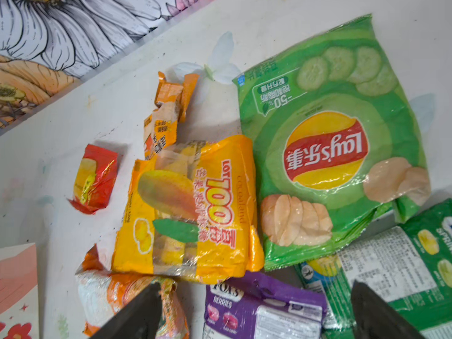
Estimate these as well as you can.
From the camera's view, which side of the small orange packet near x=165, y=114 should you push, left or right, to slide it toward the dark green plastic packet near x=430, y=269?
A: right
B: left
B

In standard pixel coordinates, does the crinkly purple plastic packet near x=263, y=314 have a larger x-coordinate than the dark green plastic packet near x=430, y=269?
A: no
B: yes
A

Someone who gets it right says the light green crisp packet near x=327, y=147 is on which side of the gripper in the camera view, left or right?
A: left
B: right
B

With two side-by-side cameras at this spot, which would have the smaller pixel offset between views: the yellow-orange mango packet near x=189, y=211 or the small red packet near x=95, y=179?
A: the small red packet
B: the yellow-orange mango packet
A

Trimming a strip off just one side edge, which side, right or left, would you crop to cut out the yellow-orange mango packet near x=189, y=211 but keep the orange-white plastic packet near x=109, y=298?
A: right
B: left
A

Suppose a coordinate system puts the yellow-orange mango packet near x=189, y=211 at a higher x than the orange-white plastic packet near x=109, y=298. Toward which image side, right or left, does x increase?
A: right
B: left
A

